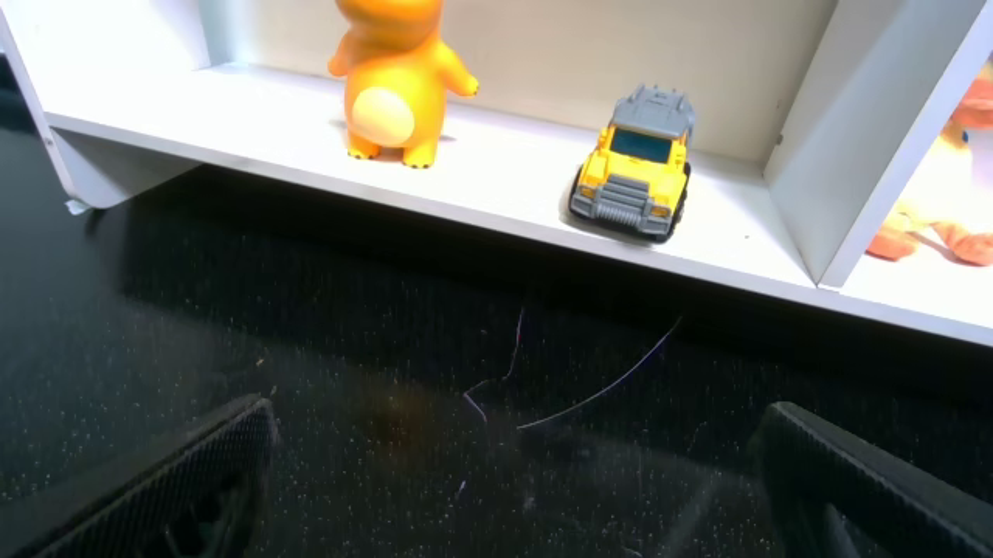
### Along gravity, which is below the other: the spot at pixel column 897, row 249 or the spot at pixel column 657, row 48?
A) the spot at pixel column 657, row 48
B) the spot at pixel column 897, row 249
B

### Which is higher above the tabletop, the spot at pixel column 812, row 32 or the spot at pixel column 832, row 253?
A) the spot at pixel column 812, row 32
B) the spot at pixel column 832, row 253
A

